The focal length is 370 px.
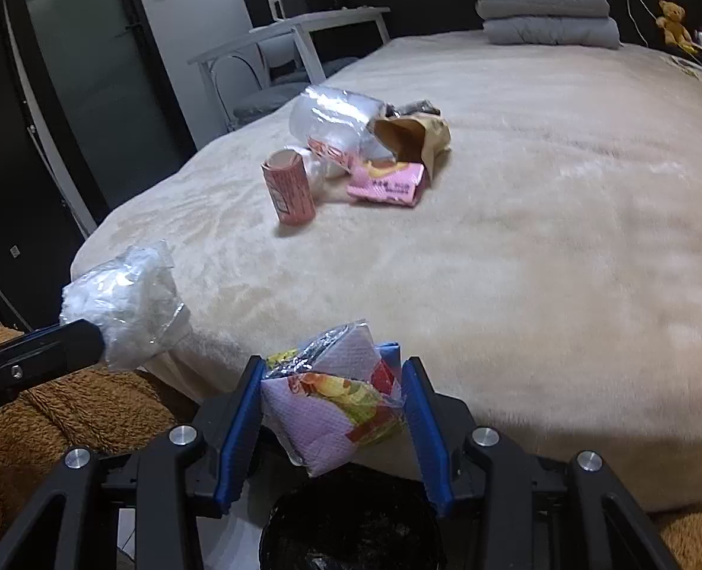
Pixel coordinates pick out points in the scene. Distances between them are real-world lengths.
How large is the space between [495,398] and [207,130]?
2.00 meters

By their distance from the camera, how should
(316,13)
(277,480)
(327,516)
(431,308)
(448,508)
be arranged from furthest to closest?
(316,13) → (277,480) → (327,516) → (431,308) → (448,508)

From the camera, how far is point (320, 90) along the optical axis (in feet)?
1.00

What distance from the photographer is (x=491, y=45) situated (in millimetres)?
1112

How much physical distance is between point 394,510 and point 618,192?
20.49 inches

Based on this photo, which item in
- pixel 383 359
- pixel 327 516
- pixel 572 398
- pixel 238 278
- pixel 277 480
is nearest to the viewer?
pixel 383 359

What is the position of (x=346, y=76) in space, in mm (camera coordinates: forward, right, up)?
(914, -7, 592)

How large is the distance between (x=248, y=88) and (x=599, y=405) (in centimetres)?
200.2

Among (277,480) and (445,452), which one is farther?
(277,480)

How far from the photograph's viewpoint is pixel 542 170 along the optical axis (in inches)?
11.69

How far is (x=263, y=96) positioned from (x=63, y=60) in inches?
37.47

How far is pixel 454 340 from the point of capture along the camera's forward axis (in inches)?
8.09

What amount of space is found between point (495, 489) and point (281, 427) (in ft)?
0.26

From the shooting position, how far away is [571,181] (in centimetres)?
27.5

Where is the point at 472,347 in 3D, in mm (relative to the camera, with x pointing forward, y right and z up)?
(199, 70, -36)

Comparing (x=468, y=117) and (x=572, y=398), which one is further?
(x=468, y=117)

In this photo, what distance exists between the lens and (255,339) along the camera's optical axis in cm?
24.9

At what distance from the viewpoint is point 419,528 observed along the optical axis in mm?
450

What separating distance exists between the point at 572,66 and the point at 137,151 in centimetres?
172.1

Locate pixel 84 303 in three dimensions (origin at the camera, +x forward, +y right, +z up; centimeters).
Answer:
(12.8, -11.6, -0.9)

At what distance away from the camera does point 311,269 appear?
27.3 cm

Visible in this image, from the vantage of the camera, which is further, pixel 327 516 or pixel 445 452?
pixel 327 516

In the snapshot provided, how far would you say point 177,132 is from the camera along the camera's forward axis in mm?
1592
